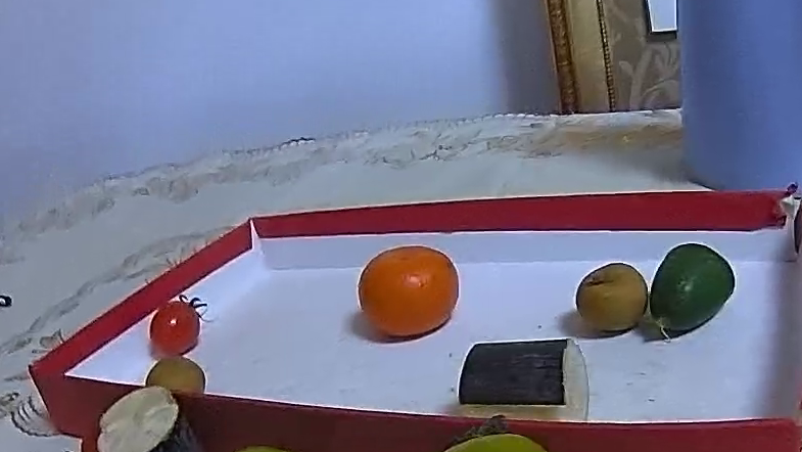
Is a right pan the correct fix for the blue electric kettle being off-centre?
yes
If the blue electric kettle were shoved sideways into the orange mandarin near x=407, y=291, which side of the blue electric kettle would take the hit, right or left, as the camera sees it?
left
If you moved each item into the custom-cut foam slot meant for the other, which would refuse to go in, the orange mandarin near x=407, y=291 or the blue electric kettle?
the blue electric kettle
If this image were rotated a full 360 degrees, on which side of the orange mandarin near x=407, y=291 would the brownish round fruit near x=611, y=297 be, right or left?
right
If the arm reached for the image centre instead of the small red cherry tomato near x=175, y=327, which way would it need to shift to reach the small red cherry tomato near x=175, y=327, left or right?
left
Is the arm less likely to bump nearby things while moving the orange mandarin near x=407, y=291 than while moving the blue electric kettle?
yes
